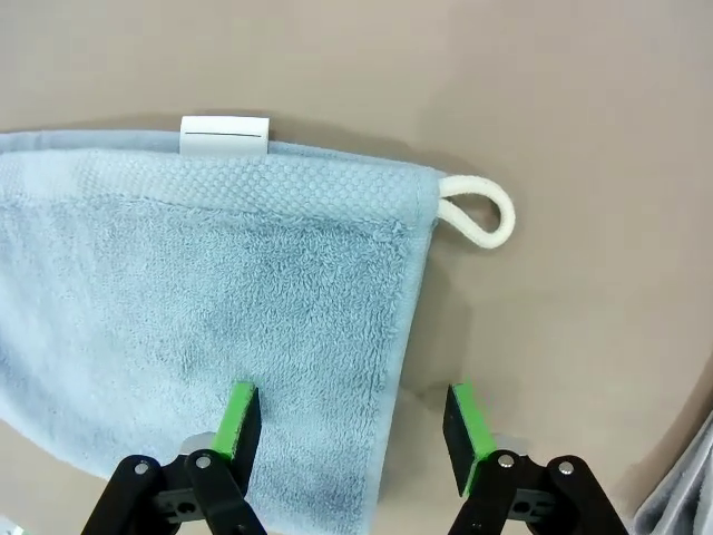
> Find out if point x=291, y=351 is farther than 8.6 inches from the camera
No
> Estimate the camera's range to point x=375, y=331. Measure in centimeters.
Around 13.7 centimeters
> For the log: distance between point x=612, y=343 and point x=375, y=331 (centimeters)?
Around 9.5 centimeters
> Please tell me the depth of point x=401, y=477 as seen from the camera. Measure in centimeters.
Around 16.7 centimeters
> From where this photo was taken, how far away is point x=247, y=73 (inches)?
Around 4.4 inches
